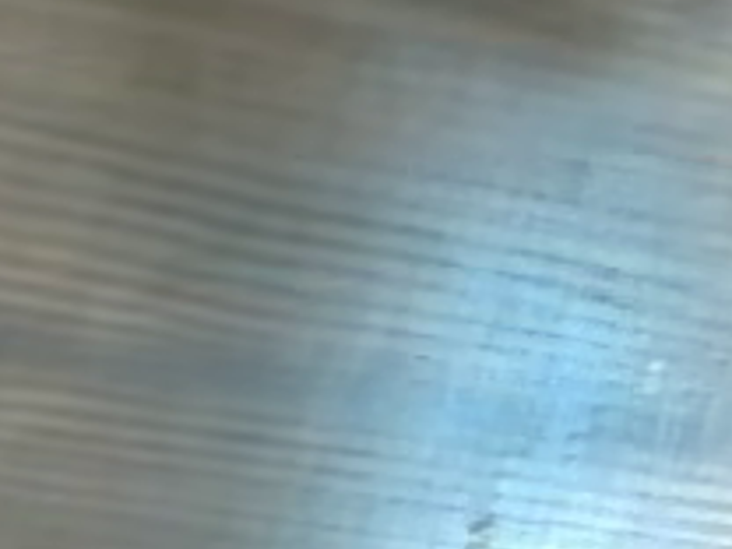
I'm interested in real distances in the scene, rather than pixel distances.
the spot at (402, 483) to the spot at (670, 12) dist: 7.3 cm
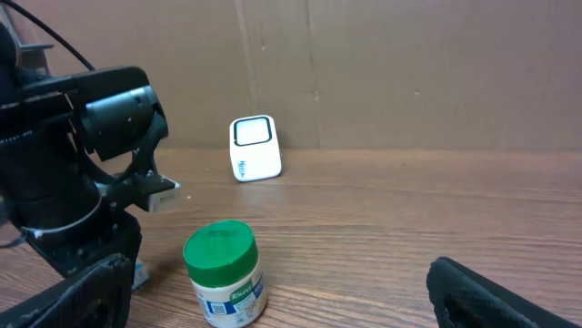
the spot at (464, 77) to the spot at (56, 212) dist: 59.3 cm
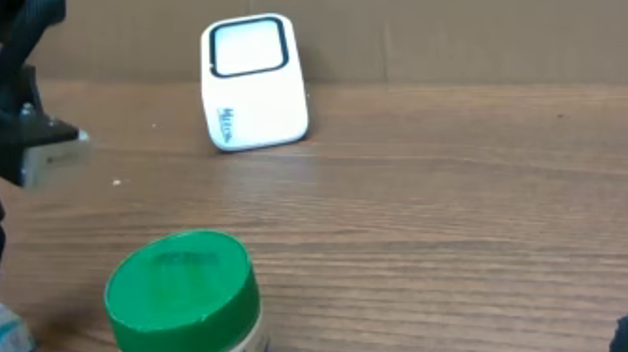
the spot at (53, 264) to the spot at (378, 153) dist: 26.5 cm
